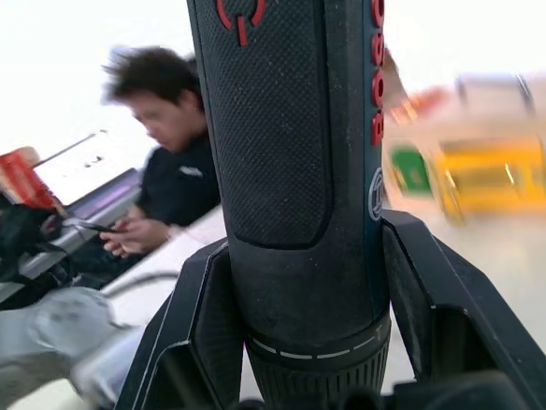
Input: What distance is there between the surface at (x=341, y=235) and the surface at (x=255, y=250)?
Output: 18 mm
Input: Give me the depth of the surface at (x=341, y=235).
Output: 70 mm
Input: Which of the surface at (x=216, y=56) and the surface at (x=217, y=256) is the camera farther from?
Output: the surface at (x=217, y=256)
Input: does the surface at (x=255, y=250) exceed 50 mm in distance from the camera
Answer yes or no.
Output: yes
